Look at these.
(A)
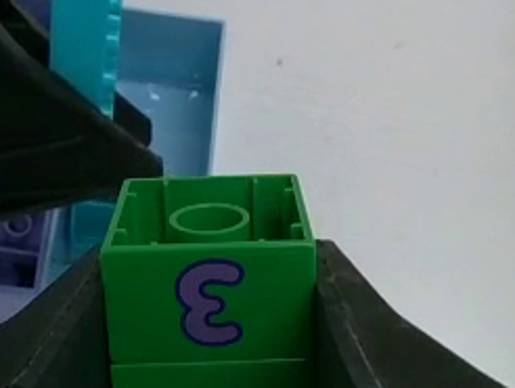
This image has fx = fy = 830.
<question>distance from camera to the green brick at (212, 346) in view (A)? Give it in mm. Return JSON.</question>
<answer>{"result_mm": 127}</answer>
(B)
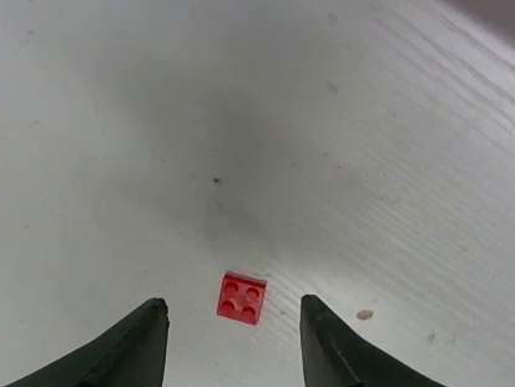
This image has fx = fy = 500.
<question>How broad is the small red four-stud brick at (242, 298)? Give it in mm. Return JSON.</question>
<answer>{"result_mm": 16}</answer>
